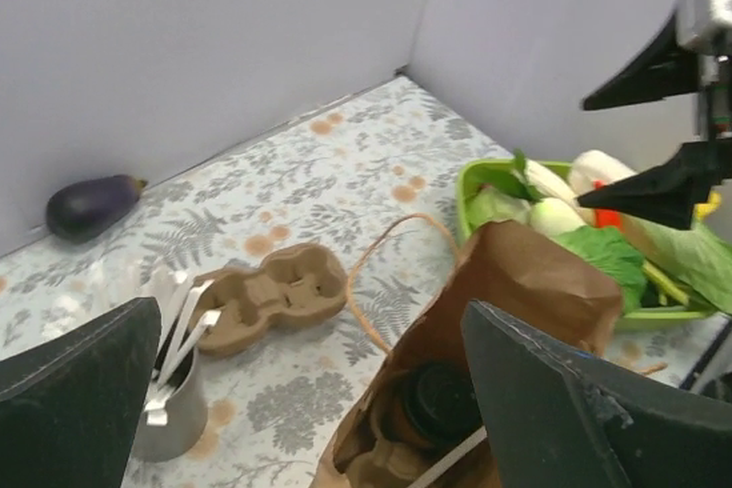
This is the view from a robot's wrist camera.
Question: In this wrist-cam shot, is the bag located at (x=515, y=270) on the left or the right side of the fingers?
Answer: right

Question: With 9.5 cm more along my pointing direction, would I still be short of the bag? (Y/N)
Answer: Y

